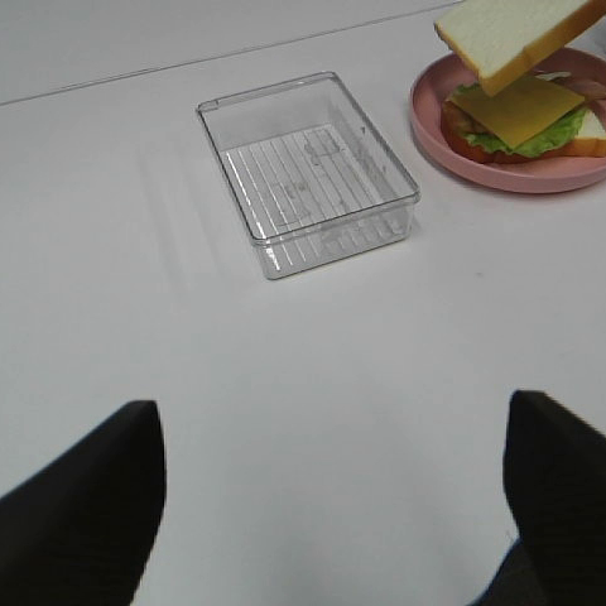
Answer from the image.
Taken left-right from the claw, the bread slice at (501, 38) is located 14 cm right.
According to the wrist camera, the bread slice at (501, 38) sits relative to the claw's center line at 7 cm up.
